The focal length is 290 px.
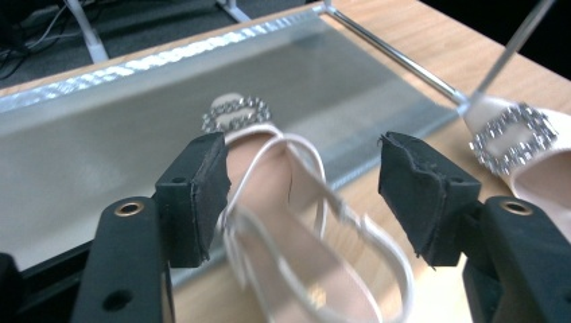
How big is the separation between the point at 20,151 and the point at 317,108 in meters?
0.283

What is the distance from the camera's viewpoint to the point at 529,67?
0.397 metres

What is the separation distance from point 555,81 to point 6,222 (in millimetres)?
610

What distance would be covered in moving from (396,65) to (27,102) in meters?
0.421

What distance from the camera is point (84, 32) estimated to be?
1.398 m

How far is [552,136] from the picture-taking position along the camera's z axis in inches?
9.52

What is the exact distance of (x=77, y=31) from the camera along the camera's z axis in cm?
142.4

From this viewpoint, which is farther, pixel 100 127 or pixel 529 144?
pixel 100 127

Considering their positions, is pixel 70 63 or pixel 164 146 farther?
pixel 70 63

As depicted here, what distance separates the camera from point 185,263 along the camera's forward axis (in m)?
0.082

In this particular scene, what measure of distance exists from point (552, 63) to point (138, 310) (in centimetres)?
92.3

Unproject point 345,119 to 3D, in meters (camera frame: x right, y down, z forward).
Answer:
(0.064, -0.046, 0.312)

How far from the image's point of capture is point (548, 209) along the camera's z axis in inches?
10.31

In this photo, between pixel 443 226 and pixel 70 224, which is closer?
pixel 443 226

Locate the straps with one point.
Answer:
(393,246)

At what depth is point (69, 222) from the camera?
22.4 cm

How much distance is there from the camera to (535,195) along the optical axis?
268mm

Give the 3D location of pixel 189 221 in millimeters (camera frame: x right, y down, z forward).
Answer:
(-26, 16, 78)
